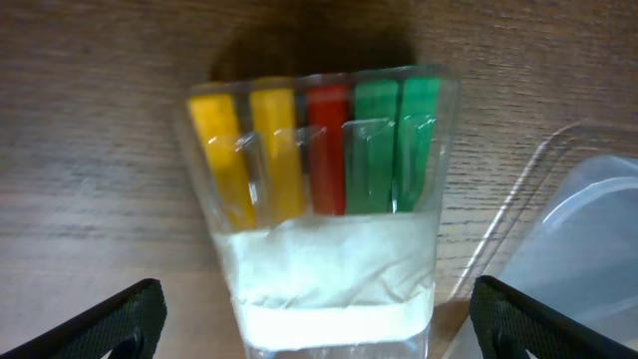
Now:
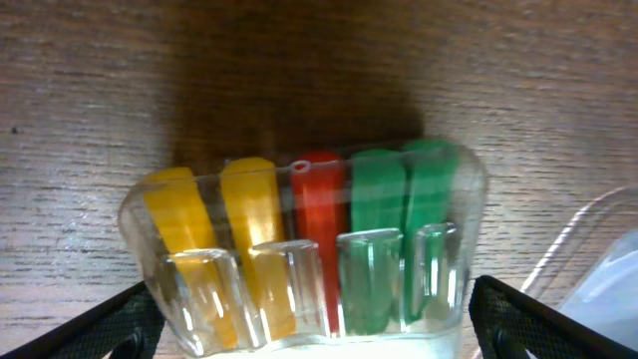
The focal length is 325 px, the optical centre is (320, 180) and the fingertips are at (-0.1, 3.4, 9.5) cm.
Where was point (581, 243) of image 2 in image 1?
[544, 177]
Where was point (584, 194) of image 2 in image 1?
[551, 129]
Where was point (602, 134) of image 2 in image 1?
[563, 72]
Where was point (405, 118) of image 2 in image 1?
[399, 50]
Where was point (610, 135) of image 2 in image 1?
[570, 73]
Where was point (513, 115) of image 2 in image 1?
[488, 51]
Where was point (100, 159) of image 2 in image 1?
[151, 78]
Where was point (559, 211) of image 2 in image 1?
[530, 144]
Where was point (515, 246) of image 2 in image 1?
[494, 177]
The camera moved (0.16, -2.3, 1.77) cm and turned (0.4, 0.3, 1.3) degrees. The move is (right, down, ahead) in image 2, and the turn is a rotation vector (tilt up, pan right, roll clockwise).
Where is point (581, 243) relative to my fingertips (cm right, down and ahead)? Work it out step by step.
In image 1: (544, 177)
Lens distortion: small
Without the rotation = (544, 177) rotated by (-0.4, -0.3, -1.3) degrees = (541, 174)
Disparity in y = 174 − 243 = -69 px
Pixels from centre = 174 − 180 = -6 px
Depth = (focal length × move down − pixels from centre × move ahead) ÷ disparity = (325 × (-2.3) − (-6) × 1.77) ÷ (-69) = (-747.5 − (-10.62)) ÷ (-69) = -736.88 ÷ (-69) = 10.7 cm
Right of the camera = (x − centre x) × depth ÷ focal length = (581 − 320) × 10.7 ÷ 325 = 8.6 cm
Down from the camera = (y − centre y) × depth ÷ focal length = (243 − 180) × 10.7 ÷ 325 = 2.1 cm
Offset = (right, down, depth) − fingertips = (8.6, 2.1, 10.7) − (-0.1, 3.4, 9.5) = (8.7, -1.3, 1.2) cm
If I closed now, would that point be between the fingertips? no
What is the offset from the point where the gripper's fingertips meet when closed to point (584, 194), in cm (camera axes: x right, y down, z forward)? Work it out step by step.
In image 1: (551, 129)
Lens distortion: small
Without the rotation = (551, 129) rotated by (-0.4, -0.3, -1.3) degrees = (547, 126)
Disparity in y = 126 − 194 = -68 px
Pixels from centre = 126 − 180 = -54 px
Depth = (focal length × move down − pixels from centre × move ahead) ÷ disparity = (325 × (-2.3) − (-54) × 1.77) ÷ (-68) = (-747.5 − (-95.58)) ÷ (-68) = -651.92 ÷ (-68) = 9.6 cm
Right of the camera = (x − centre x) × depth ÷ focal length = (584 − 320) × 9.6 ÷ 325 = 7.8 cm
Down from the camera = (y − centre y) × depth ÷ focal length = (194 − 180) × 9.6 ÷ 325 = 0.4 cm
Offset = (right, down, depth) − fingertips = (7.8, 0.4, 9.6) − (-0.1, 3.4, 9.5) = (7.9, -3.0, 0.1) cm
If I closed now, would that point be between the fingertips? no
